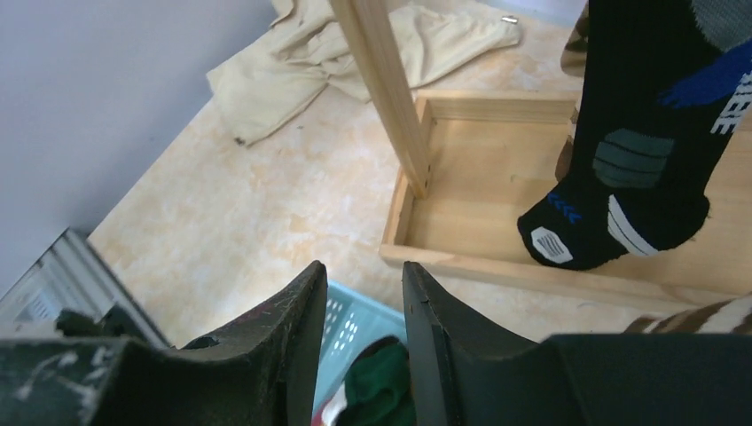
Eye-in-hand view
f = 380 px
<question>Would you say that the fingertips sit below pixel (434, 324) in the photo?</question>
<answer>No</answer>
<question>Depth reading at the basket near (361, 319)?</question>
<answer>47.2 cm</answer>
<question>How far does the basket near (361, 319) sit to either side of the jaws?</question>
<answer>Left 1.4 cm</answer>
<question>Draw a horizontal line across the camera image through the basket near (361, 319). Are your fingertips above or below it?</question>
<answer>Above</answer>
